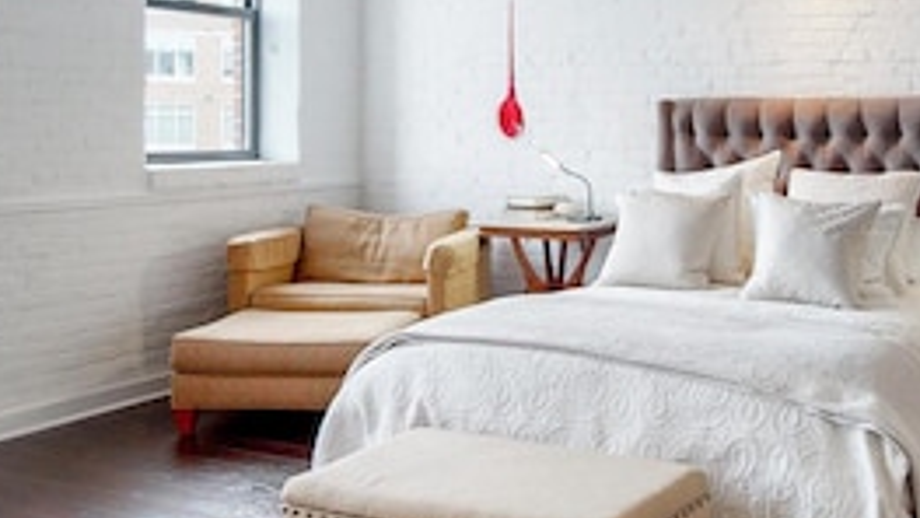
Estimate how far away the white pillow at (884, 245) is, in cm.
428.1
